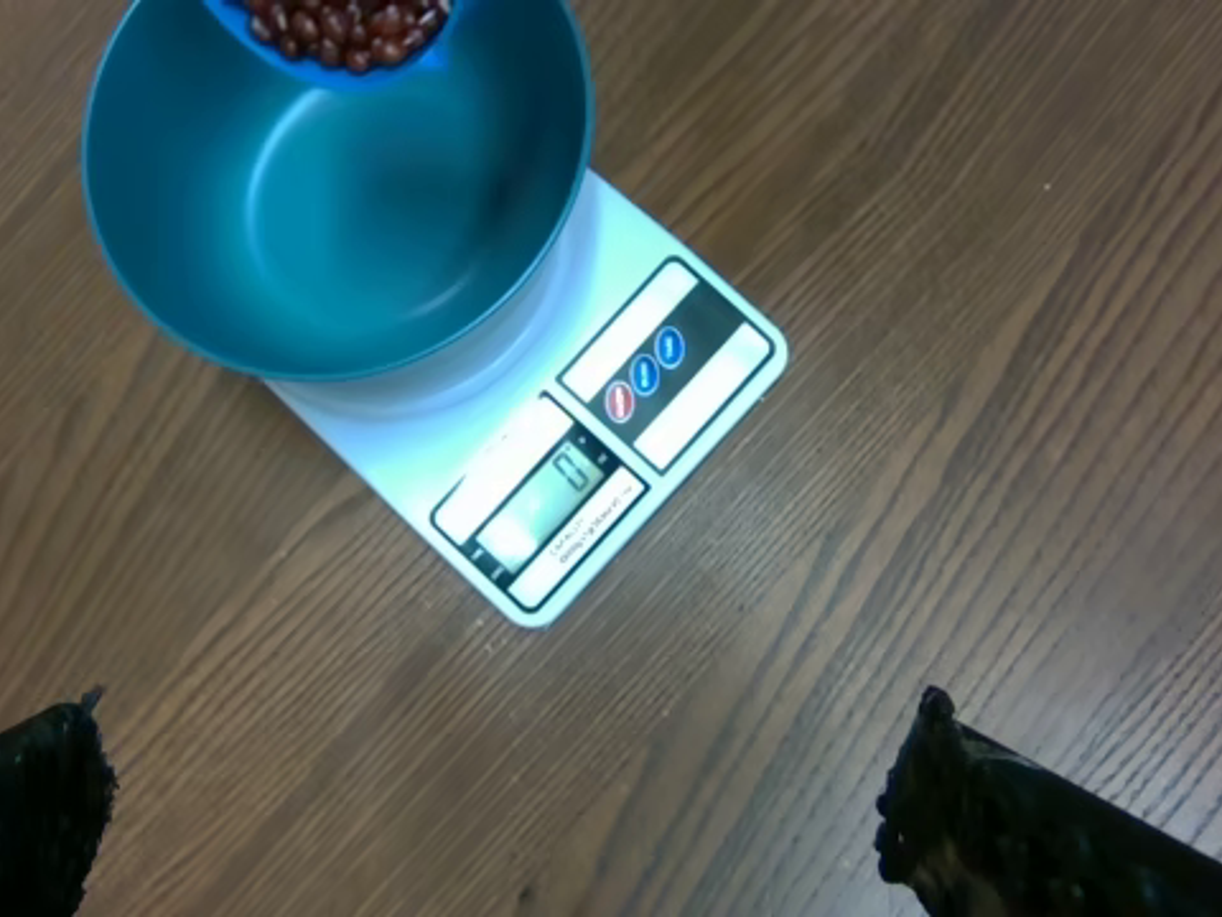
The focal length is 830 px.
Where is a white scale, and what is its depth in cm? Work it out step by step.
Location: (528, 441)
Opposite edges: (401, 512), (671, 234)
Apparent size = √((671 - 401)² + (512 - 234)²) = 388 px
Actual size ≈ 15.2 cm
Distance = focal length · actual size / apparent size = 830 · 15.2 / 388 = 32.5 cm
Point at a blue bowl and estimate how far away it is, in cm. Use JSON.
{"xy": [324, 220], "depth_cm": 32.9}
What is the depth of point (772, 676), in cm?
31.7
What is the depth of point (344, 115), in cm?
33.2
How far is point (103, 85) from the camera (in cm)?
27.2
